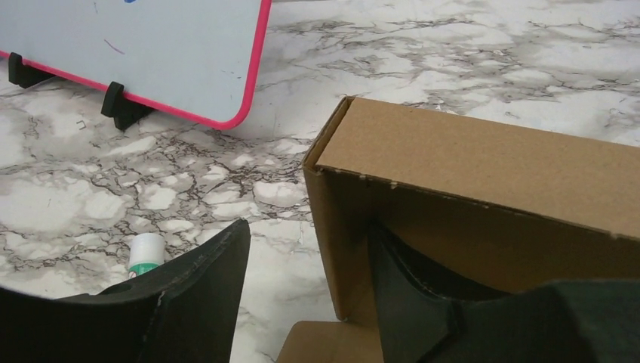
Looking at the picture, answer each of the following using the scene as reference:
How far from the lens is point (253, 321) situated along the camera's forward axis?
18.8cm

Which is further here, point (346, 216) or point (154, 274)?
point (346, 216)

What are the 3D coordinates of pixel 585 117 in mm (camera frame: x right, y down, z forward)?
(222, -57, 274)

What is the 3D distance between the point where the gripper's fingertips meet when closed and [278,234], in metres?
0.078

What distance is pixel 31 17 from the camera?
0.329 metres

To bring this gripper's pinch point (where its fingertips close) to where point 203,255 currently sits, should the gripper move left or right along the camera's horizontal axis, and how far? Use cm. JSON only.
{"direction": "left", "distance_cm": 2.9}

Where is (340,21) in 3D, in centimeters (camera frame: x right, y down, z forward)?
(2.1, -20.6, 41.0)

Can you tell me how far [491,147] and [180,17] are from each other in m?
0.257

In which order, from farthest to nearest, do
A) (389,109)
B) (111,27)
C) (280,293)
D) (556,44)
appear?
(556,44) → (111,27) → (280,293) → (389,109)

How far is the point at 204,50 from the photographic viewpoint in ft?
0.814

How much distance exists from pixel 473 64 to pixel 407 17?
0.124 metres

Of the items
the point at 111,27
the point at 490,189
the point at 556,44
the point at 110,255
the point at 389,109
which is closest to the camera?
the point at 490,189

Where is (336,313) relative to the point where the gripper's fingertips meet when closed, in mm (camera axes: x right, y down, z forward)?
(15, 50, 26)

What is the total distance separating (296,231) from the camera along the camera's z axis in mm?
223

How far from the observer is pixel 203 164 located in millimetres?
268

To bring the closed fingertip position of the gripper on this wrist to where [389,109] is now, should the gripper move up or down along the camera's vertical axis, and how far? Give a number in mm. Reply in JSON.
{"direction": "up", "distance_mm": 43}

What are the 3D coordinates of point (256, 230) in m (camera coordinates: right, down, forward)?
(-0.046, 0.031, 0.226)

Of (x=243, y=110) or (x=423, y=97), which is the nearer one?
(x=243, y=110)

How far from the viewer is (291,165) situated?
10.28 inches

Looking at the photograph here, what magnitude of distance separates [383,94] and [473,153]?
0.235 m

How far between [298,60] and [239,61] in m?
0.134

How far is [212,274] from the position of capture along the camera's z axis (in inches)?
3.82

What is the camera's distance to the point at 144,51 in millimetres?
274

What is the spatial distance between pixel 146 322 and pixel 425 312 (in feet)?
0.180

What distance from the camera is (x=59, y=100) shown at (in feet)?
1.117

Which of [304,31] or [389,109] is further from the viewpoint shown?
[304,31]

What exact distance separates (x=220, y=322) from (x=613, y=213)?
0.368 feet
